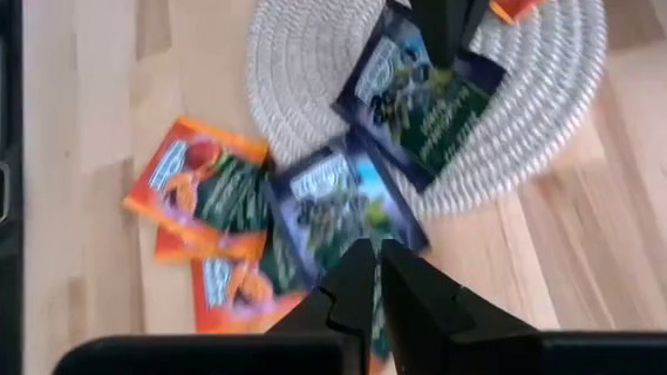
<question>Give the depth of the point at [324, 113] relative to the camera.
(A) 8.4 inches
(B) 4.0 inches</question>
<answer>A</answer>
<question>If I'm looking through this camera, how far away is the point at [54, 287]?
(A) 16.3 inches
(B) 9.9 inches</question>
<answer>B</answer>
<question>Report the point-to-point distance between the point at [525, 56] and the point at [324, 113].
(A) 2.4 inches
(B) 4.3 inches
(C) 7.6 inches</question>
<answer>B</answer>
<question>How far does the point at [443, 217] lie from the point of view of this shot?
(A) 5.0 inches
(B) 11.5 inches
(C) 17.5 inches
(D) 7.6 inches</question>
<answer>D</answer>
